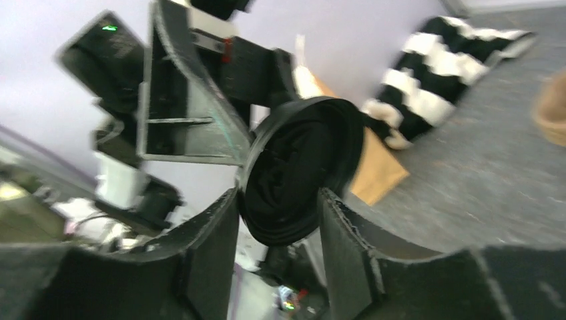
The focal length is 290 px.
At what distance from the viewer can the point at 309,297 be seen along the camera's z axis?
619mm

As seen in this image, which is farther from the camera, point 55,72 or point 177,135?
point 55,72

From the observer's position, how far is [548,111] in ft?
1.245

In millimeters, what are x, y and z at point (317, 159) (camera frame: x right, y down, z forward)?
(20, -1, 165)

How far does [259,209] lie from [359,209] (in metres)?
0.548

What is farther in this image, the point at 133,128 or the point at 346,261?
the point at 133,128

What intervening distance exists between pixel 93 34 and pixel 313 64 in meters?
0.632

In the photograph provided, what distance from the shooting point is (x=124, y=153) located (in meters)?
0.326

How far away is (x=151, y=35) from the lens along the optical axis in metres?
0.177

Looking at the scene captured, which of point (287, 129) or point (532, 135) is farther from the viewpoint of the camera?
point (532, 135)

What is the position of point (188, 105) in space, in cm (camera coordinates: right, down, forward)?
(-5.6, -3.4, 17.5)

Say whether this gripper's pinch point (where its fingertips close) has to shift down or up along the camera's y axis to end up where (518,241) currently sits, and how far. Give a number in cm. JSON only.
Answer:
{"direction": "down", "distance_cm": 9.3}

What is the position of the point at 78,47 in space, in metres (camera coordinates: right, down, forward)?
(-0.163, -0.091, 0.229)

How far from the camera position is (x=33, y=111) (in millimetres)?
692

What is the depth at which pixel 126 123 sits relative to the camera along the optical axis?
298 millimetres

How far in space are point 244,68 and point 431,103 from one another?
1.681 feet

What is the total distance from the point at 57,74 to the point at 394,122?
796 millimetres

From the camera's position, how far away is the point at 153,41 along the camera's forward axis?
0.581 feet

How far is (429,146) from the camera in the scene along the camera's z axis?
60.2cm

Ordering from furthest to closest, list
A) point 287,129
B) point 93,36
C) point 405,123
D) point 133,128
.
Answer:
point 405,123, point 133,128, point 93,36, point 287,129

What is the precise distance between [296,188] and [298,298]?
1.813 ft

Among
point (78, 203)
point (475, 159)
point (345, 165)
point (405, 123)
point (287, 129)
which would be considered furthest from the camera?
point (78, 203)

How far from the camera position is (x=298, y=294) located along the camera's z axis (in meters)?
0.639

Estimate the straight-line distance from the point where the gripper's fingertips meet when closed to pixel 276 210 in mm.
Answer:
15

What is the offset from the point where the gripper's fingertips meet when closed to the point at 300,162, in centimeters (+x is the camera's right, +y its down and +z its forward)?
(1.2, -1.6, 0.8)

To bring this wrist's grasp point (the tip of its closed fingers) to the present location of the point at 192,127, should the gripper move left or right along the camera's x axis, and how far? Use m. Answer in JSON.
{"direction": "left", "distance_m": 0.051}

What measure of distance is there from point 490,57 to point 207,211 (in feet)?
2.267
